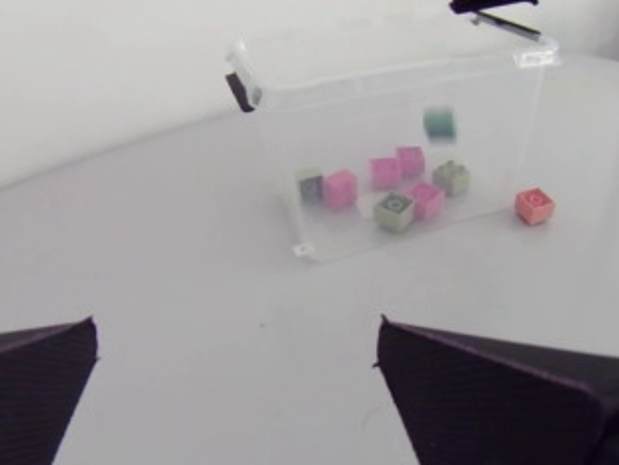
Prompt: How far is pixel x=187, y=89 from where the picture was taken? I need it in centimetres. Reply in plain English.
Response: Measured from the camera, pixel x=187, y=89 is 68.4 centimetres away.

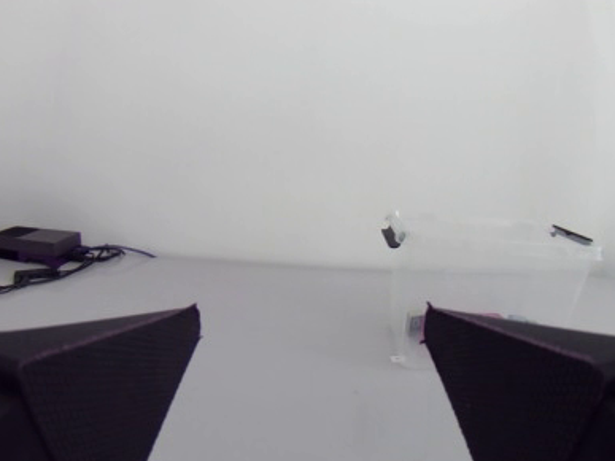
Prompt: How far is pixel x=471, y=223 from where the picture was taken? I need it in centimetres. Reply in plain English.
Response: Measured from the camera, pixel x=471, y=223 is 52.4 centimetres away.

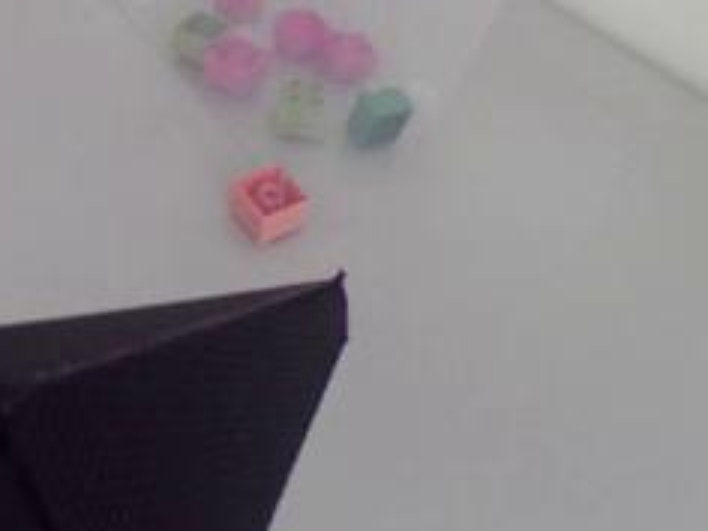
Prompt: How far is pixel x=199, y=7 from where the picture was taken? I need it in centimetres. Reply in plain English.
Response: Measured from the camera, pixel x=199, y=7 is 37.5 centimetres away.

